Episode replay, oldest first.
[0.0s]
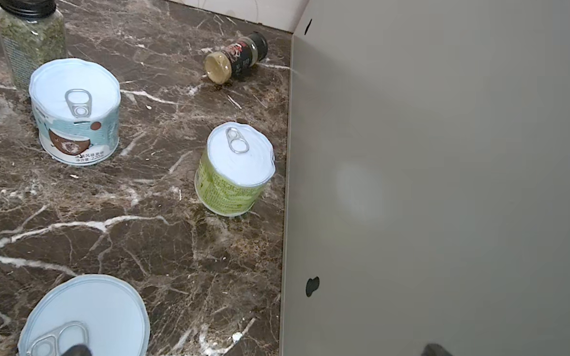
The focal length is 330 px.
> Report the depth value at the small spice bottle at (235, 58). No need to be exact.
roughly 45cm
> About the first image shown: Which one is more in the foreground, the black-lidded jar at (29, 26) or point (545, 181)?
point (545, 181)
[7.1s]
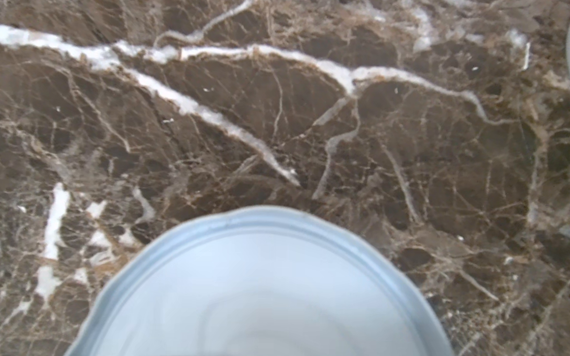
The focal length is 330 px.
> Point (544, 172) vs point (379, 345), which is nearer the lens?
point (379, 345)
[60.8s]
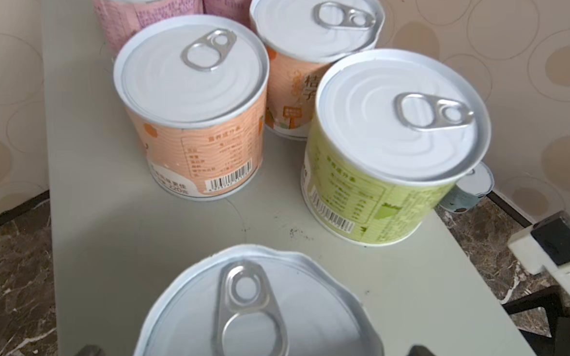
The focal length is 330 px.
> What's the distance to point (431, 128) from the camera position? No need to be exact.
roughly 15cm
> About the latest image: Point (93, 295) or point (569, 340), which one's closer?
point (93, 295)
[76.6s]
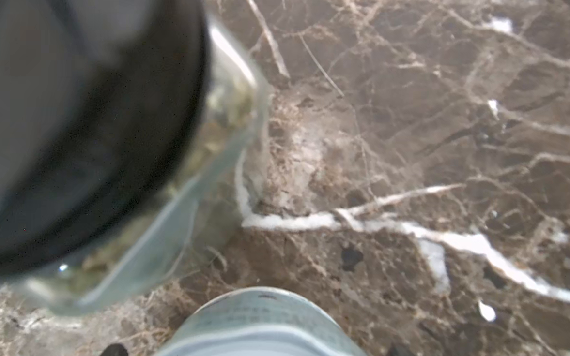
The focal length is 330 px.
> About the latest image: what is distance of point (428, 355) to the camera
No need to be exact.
roughly 12cm
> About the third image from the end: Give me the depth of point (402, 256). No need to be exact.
roughly 13cm
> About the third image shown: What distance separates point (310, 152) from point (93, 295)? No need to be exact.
roughly 13cm
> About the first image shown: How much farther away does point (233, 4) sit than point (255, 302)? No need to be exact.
roughly 26cm
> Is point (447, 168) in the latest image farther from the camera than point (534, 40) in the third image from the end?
nope
